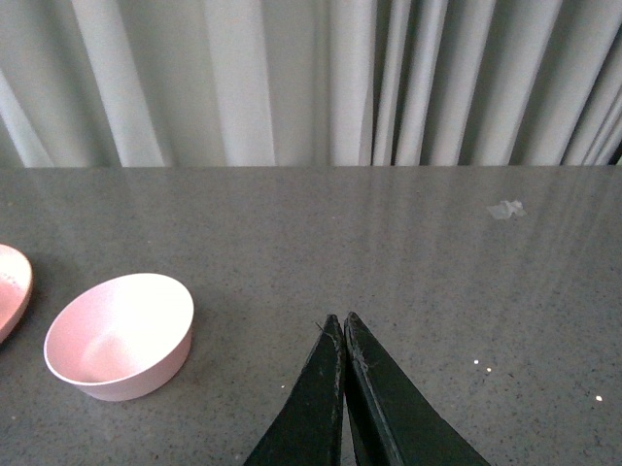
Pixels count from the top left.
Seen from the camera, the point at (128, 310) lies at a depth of 37.3 cm.
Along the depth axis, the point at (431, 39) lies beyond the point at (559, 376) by 20.1 cm.
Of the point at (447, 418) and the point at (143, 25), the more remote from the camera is the point at (143, 25).
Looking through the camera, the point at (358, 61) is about 55.9 cm away.
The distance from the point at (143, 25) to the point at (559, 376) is 65.9 cm.
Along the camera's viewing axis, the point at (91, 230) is 51.7 cm out.
